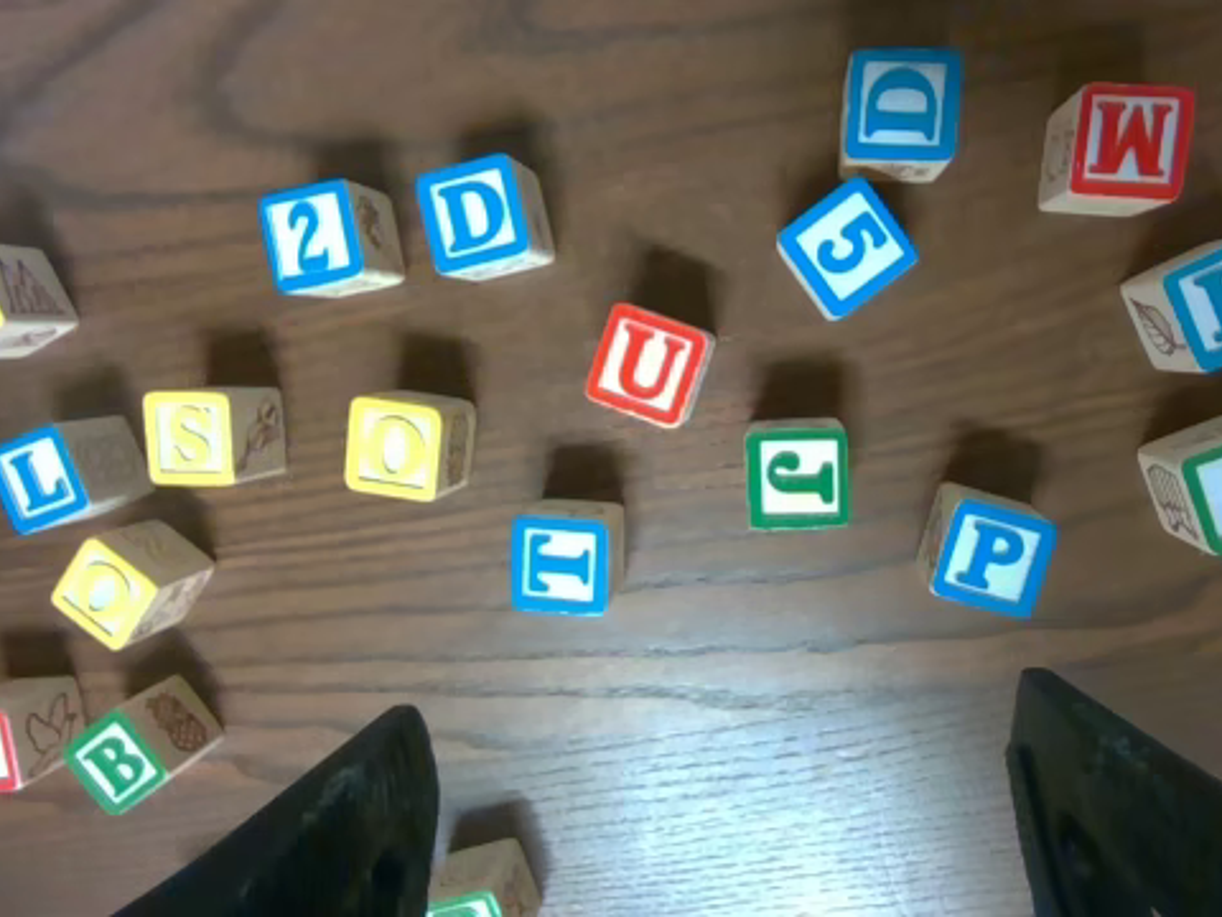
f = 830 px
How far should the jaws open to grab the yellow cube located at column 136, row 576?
4 centimeters
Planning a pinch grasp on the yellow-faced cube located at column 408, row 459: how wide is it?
4 centimeters
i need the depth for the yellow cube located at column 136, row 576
27 centimeters
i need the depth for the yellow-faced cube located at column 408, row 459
26 centimeters
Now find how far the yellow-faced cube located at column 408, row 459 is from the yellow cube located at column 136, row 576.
11 centimeters
